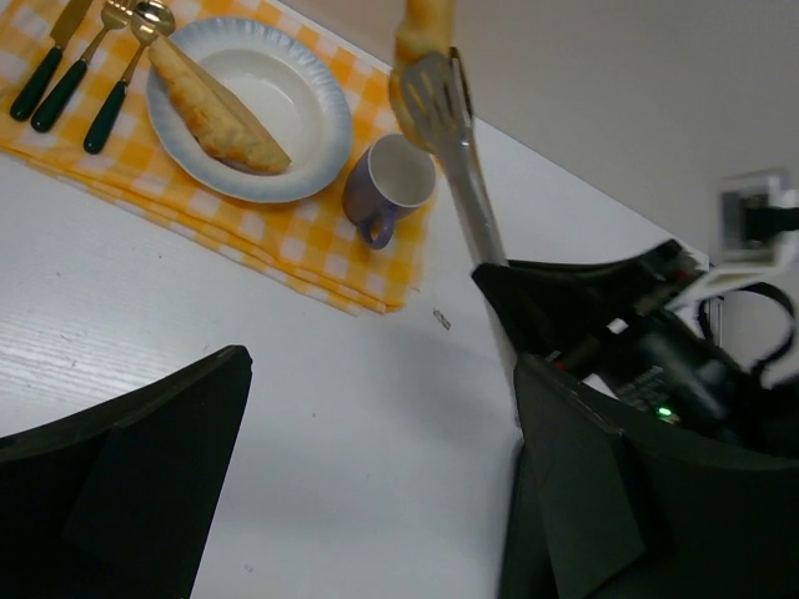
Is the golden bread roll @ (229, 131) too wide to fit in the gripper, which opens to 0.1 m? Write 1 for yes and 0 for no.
0
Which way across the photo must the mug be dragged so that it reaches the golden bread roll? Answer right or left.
Left.
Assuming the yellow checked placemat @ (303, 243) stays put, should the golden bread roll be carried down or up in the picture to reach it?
Down.
